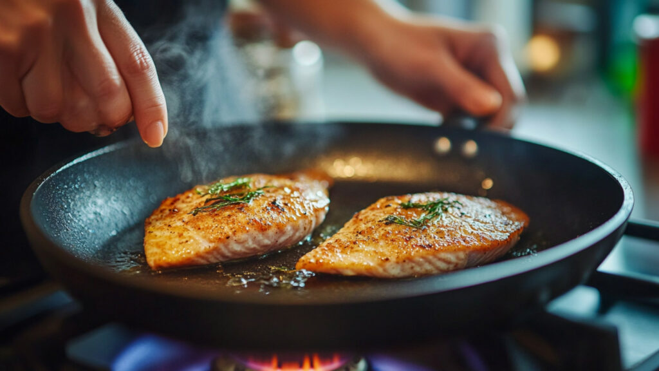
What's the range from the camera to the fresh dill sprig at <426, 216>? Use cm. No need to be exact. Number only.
39

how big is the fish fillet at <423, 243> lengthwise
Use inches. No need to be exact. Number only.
4

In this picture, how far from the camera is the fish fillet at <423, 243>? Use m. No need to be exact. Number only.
0.36

